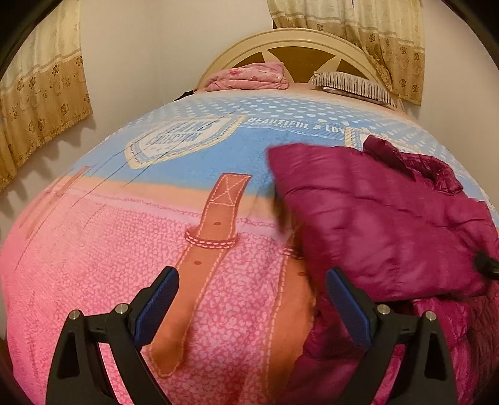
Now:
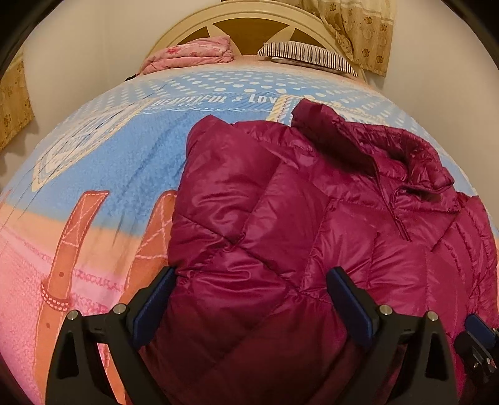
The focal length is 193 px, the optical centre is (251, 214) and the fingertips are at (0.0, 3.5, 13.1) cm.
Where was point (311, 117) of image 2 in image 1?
[377, 148]
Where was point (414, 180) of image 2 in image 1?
[438, 188]
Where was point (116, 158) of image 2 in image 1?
[242, 154]
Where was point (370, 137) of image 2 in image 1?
[410, 162]
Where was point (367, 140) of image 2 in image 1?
[408, 164]
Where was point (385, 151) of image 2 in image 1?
[419, 172]
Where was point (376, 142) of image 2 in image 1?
[414, 165]
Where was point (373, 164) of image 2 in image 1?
[414, 180]
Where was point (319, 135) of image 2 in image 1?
[382, 159]
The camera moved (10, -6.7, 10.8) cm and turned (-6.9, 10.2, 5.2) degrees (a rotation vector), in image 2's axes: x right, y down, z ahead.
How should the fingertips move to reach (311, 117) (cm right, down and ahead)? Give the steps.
Match in image 1: (377, 148)
Lens distortion: too large to triangulate
Depth by eye ≈ 17.9 cm
Right of the camera ≈ 6.4 cm
Down from the camera ≈ -10.3 cm
Offset = (right, down, depth) − fingertips = (6.4, -10.3, 17.9) − (0.0, 3.5, 13.1) = (6.4, -13.8, 4.8) cm
Between the fingers? no
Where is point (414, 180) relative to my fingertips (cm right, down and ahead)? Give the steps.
Match in image 1: (438, 188)
Lens distortion: too large to triangulate
Depth by eye ≈ 16.7 cm
Right of the camera ≈ 19.8 cm
Down from the camera ≈ -4.1 cm
Offset = (right, down, depth) − fingertips = (19.8, -4.1, 16.7) − (0.0, 3.5, 13.1) = (19.8, -7.6, 3.6) cm
Between the fingers? no
